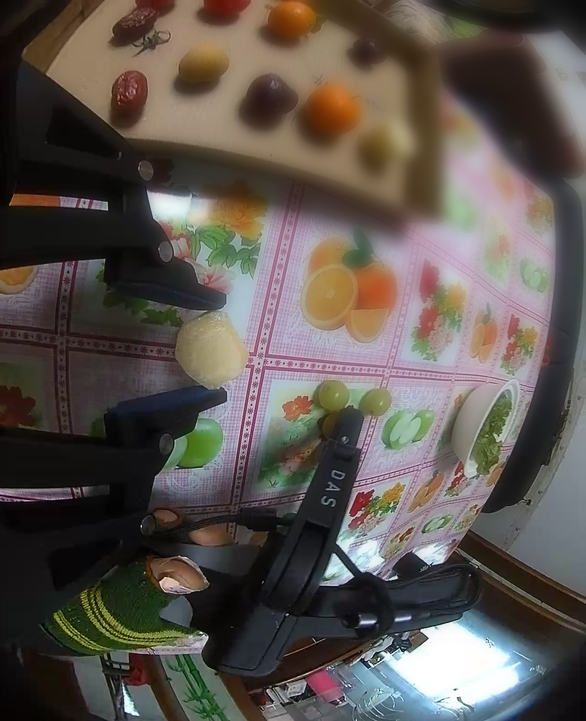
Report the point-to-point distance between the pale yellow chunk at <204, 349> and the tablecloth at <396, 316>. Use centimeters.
17.4 centimetres.
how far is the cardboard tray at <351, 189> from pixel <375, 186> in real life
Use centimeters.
5.9 centimetres.
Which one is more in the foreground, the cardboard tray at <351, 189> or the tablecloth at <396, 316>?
The cardboard tray.
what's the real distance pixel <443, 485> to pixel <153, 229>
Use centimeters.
50.4 centimetres.
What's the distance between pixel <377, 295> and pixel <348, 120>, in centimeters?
13.1 centimetres.
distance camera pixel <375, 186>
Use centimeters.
17.8 centimetres.
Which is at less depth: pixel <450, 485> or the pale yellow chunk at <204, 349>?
The pale yellow chunk at <204, 349>.
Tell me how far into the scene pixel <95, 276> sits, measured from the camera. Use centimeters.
11.5 centimetres.
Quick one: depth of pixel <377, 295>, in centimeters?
20.7 centimetres.
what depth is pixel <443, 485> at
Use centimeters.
37.5 centimetres.
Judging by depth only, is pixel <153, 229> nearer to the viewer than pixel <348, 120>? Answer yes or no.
Yes.
